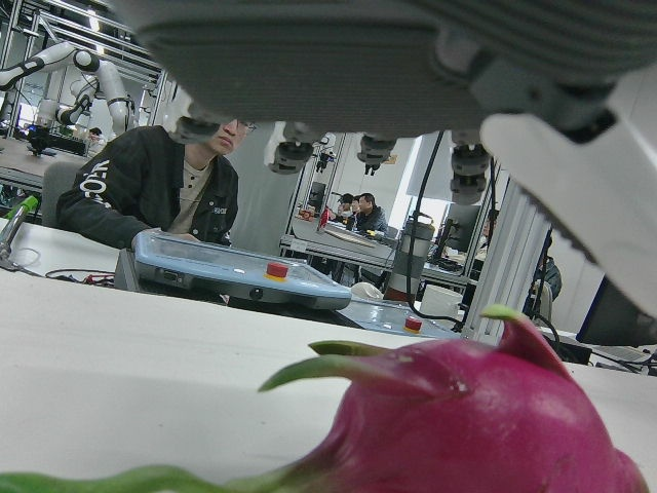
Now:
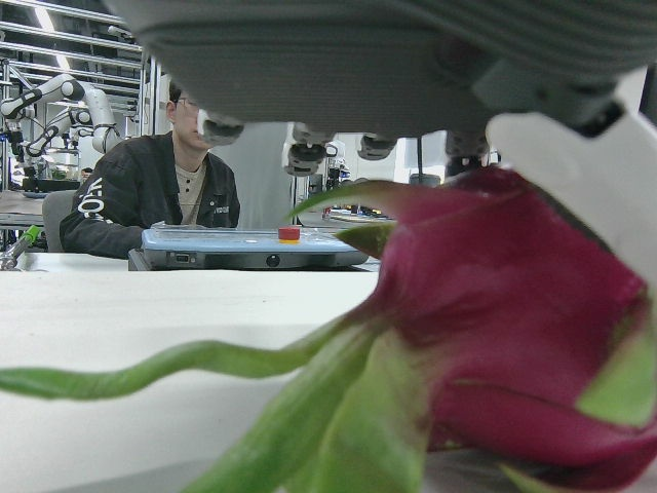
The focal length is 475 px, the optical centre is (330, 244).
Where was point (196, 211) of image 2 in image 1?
[194, 207]
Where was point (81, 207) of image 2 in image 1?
[83, 186]
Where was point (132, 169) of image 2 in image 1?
[141, 157]
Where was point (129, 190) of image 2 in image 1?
[133, 177]
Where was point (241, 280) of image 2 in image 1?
[221, 320]
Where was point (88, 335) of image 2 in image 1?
[67, 374]
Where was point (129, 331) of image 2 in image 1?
[106, 375]
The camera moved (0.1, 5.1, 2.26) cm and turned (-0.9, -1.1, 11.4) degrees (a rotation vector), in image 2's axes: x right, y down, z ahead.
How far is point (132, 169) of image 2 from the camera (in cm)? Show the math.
Same point in image 1: (141, 157)
Lens distortion: small
Without the rotation = (141, 157) rotated by (0.9, 1.1, -11.4) degrees = (137, 188)
Disparity in y = 188 - 169 = 19 px
Pixels from centre = 188 - 244 = -56 px
Depth = (focal length * move down - pixels from centre * move ahead) / disparity = (475 * 5.1 - (-56) * 2.26) / 19 = (2422.5 - (-126.56)) / 19 = 2549.06 / 19 = 134.2 cm
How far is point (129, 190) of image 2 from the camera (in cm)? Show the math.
Same point in image 1: (133, 177)
Lens distortion: small
Without the rotation = (133, 177) rotated by (0.9, 1.1, -11.4) degrees = (133, 209)
Disparity in y = 209 - 190 = 19 px
Pixels from centre = 209 - 244 = -35 px
Depth = (focal length * move down - pixels from centre * move ahead) / disparity = (475 * 5.1 - (-35) * 2.26) / 19 = (2422.5 - (-79.1)) / 19 = 2501.6 / 19 = 131.7 cm
